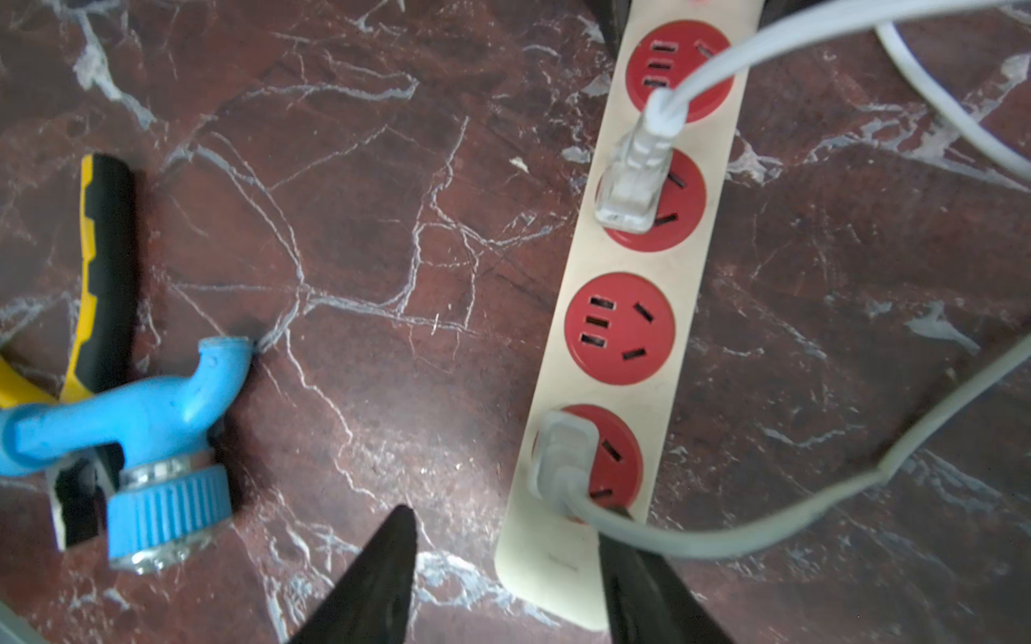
With y measured downward from the top of the image, whose center has the lower y number, the blue tap fitting or the white plug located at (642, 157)?
a: the white plug
b: the blue tap fitting
a
Would the white plug need a longer hook than the blue tap fitting to pull it in to the camera?
a: yes
b: no
b
Which half of the photo could you skip when looking for the blue tap fitting, right or left?
a: left
b: right
b
If the right half of the photo were blacked out, could you still see the blue tap fitting?
a: yes
b: no
a
With two side-by-side cameras at this spot, which would have the bigger pixel offset between views: the white plug or the blue tap fitting?
a: the blue tap fitting
b: the white plug
b
